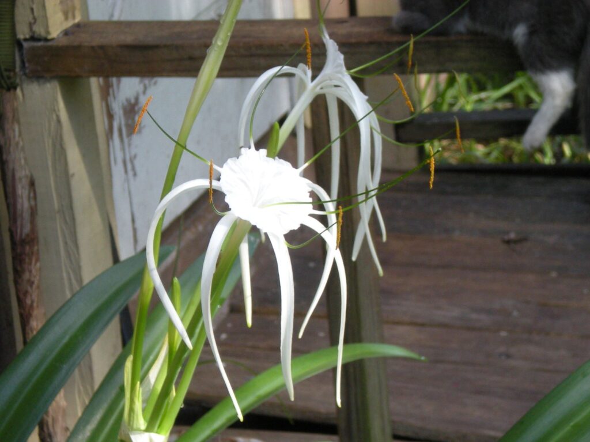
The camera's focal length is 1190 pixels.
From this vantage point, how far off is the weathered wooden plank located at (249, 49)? around 1.027 m
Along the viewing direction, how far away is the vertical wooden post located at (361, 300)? around 1.042 m
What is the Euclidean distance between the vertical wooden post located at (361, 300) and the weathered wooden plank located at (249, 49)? around 0.239 m
